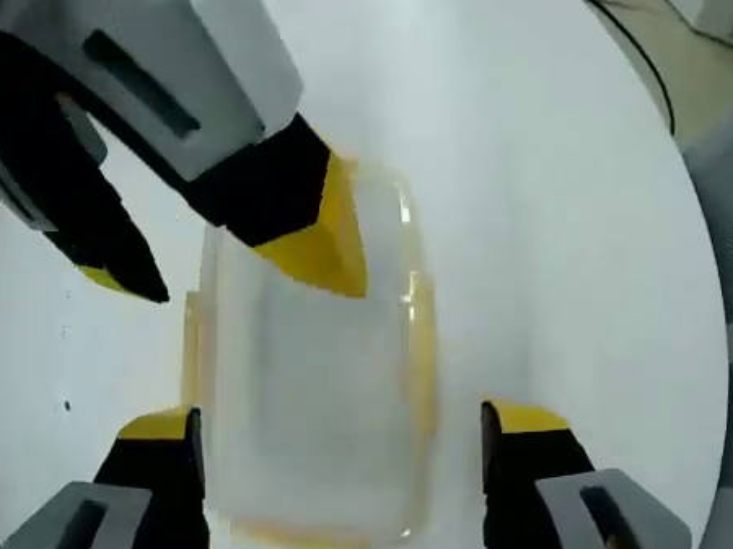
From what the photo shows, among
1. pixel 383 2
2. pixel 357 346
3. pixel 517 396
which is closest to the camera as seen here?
pixel 517 396

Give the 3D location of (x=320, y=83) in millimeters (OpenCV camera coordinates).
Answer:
(-40, -170, 275)

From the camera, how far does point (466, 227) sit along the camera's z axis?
21.2 centimetres

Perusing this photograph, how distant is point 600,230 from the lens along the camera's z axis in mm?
190

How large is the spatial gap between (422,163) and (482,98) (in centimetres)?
8.0

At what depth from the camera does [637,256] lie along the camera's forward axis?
0.587 ft

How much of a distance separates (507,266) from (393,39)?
23.5cm

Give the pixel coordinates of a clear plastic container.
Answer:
(316, 411)

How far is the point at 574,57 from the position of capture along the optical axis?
0.227 metres

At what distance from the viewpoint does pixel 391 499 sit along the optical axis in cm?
17.6

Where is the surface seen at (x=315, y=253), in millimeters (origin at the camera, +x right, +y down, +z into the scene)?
(-12, -5, 82)

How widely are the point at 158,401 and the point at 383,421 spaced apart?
176 millimetres

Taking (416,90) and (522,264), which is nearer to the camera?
(522,264)

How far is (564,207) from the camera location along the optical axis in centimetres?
20.0

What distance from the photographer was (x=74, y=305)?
277 millimetres

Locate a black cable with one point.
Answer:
(613, 18)

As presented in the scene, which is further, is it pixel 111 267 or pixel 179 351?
pixel 179 351

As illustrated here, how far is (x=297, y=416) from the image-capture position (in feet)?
0.663

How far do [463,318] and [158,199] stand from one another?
0.284 meters

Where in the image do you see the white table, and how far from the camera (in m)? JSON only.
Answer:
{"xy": [512, 134], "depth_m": 0.222}
